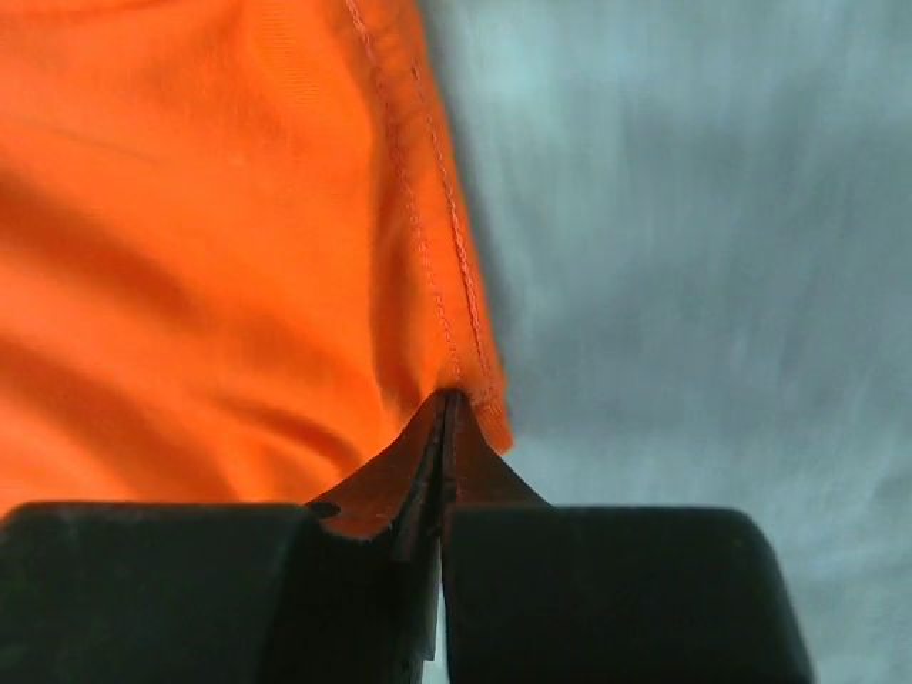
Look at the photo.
The gripper's remaining advance to be level with the orange cloth near column 242, row 281 is 1.3 centimetres.
Measured sideways from the fingers, the position of the orange cloth near column 242, row 281 is 4.8 centimetres to the left.
